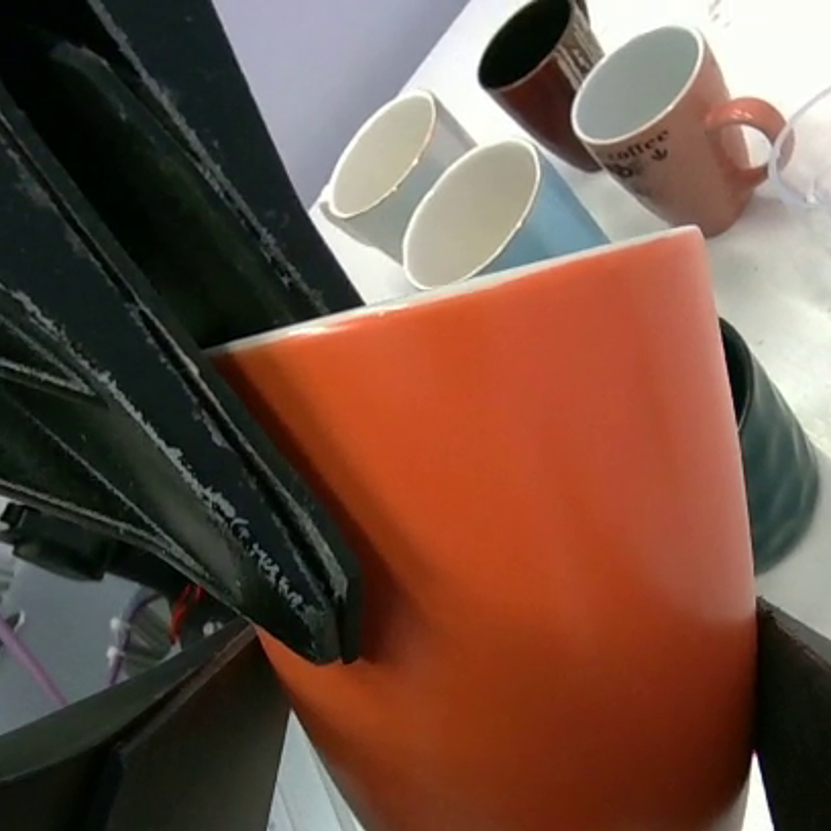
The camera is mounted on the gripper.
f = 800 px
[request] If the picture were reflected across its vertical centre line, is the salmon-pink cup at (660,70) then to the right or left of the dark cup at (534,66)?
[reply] left
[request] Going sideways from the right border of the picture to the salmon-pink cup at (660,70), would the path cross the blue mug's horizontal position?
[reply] no
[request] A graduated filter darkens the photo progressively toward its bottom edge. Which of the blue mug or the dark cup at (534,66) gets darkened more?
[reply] the blue mug
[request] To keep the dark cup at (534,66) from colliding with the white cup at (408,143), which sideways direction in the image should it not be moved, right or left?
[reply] left
